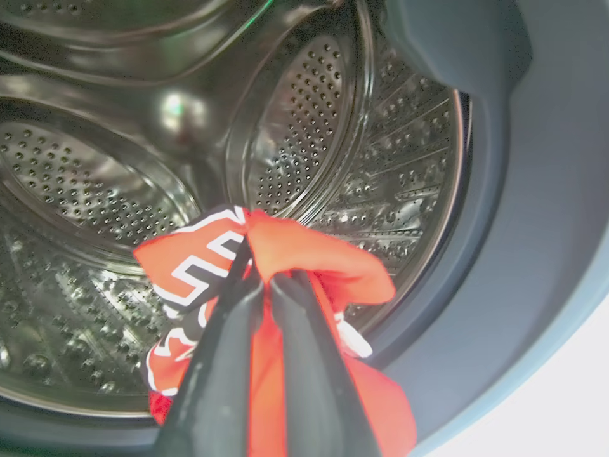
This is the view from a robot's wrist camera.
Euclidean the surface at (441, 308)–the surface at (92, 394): 26.6 cm
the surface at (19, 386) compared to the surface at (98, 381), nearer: The surface at (19, 386)
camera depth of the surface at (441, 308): 24.4 cm
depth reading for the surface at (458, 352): 22.2 cm
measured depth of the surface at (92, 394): 21.7 cm
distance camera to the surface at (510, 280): 19.4 cm
